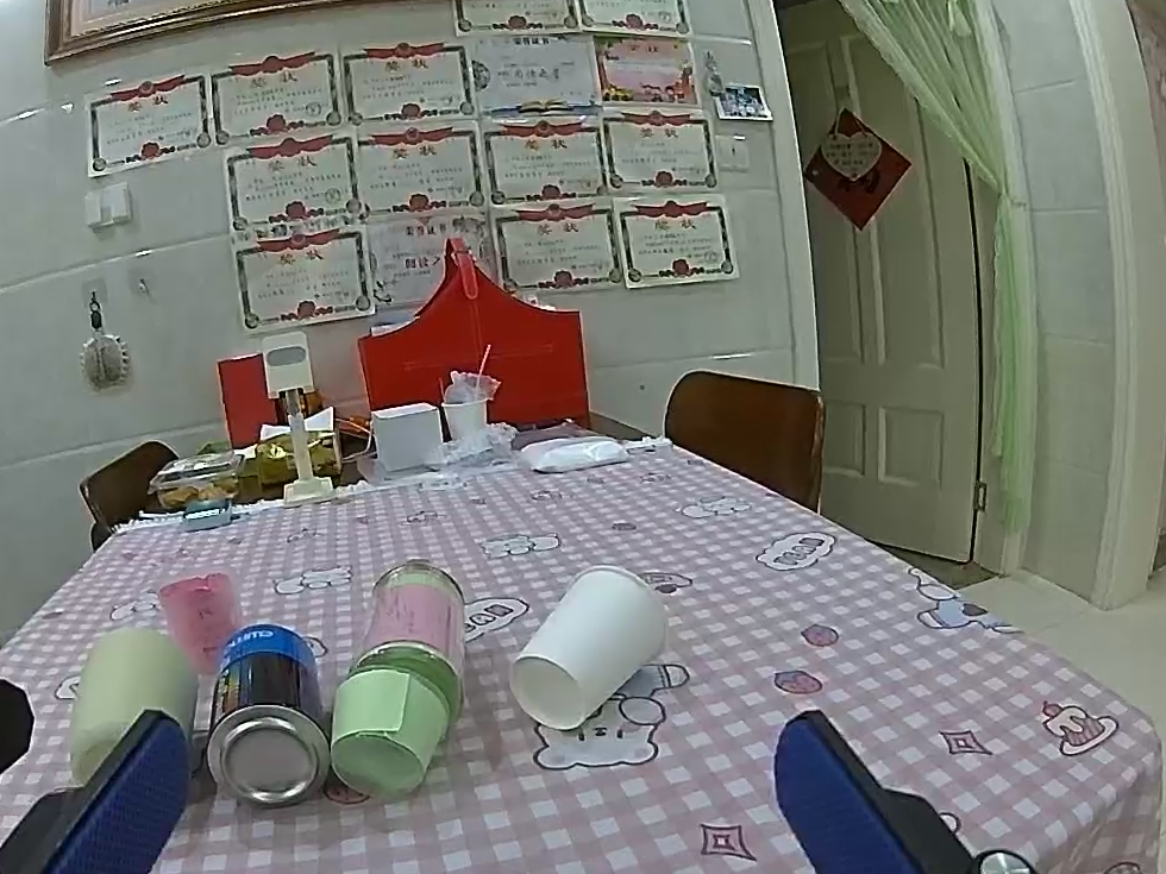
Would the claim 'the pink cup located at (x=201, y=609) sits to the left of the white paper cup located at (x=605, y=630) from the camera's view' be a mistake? No
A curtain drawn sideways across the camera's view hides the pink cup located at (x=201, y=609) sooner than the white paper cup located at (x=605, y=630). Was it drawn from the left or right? Left
